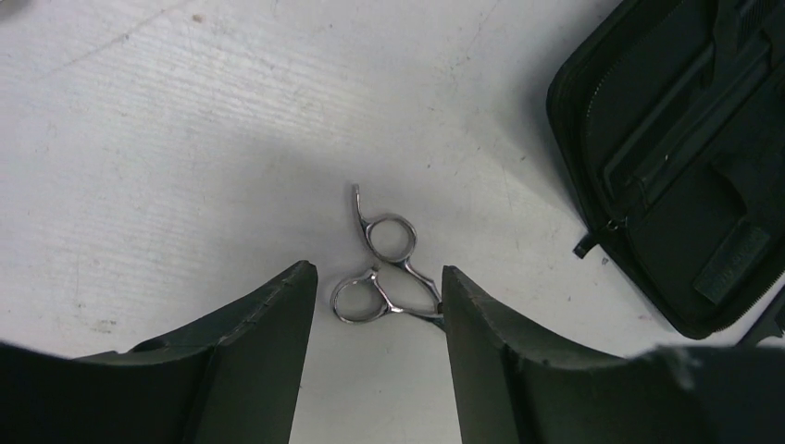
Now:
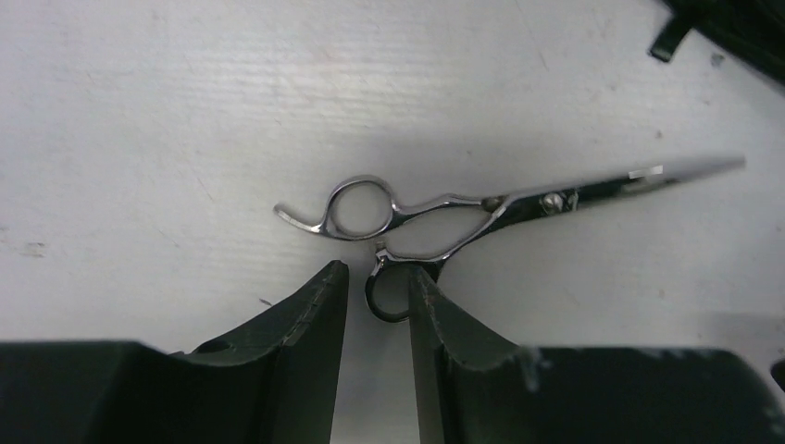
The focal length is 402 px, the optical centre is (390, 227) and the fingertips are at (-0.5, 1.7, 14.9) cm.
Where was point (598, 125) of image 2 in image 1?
[539, 288]
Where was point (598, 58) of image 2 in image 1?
[547, 250]
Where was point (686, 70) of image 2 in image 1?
[589, 264]
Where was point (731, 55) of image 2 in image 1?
[611, 260]
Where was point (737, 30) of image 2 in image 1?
[618, 251]
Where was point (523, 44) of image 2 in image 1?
[509, 234]
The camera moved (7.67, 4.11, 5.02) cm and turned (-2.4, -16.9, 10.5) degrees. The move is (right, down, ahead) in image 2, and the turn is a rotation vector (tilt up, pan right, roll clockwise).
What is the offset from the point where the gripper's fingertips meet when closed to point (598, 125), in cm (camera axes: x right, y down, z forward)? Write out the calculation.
Same point in image 1: (539, 288)
Lens distortion: small
Corrected for the turn = (539, 288) rotated by (2.4, 16.9, -10.5) degrees = (703, 235)
Disparity in y = 235 - 125 = 110 px
Pixels from centre = 235 - 227 = 8 px
Depth = (focal length × move down - pixels from centre × move ahead) / disparity = (402 × 4.11 - 8 × 5.02) / 110 = (1652.22 - 40.16) / 110 = 1612.06 / 110 = 14.7 cm
Right of the camera = (x - centre x) × depth / focal length = (598 - 390) × 14.7 / 402 = 7.6 cm
Down from the camera = (y - centre y) × depth / focal length = (125 - 227) × 14.7 / 402 = -3.7 cm
Offset = (right, down, depth) - fingertips = (7.6, -3.7, 14.7) - (-0.5, 1.7, 14.9) = (8.1, -5.4, -0.2) cm
Between the fingers? no
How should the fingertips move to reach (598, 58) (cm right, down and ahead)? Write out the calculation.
Same point in image 1: (547, 250)
Lens distortion: small
Corrected for the turn = (547, 250) rotated by (2.4, 16.9, -10.5) degrees = (706, 189)
Disparity in y = 189 - 58 = 131 px
Pixels from centre = 189 - 227 = -38 px
Depth = (focal length × move down - pixels from centre × move ahead) / disparity = (402 × 4.11 - (-38) × 5.02) / 131 = (1652.22 - (-190.76)) / 131 = 1842.98 / 131 = 14.1 cm
Right of the camera = (x - centre x) × depth / focal length = (598 - 390) × 14.1 / 402 = 7.3 cm
Down from the camera = (y - centre y) × depth / focal length = (58 - 227) × 14.1 / 402 = -5.9 cm
Offset = (right, down, depth) - fingertips = (7.3, -5.9, 14.1) - (-0.5, 1.7, 14.9) = (7.8, -7.6, -0.8) cm
Between the fingers? no
